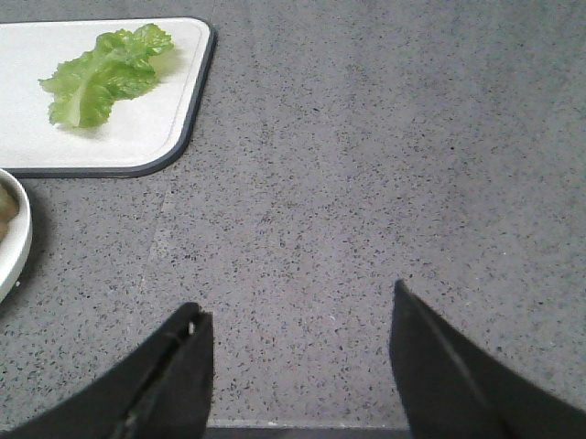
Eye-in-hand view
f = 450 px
Query: The lettuce seen at (86, 84) sits on which side of the fingers, left or right?
Result: left
Query: The plate seen at (15, 246) sits on which side of the fingers, left or right?
Result: left
Query: Where is the lettuce seen at (86, 84) vertically relative to where my hand is pointing, in the wrist camera image?
Result: up: 1.2 inches
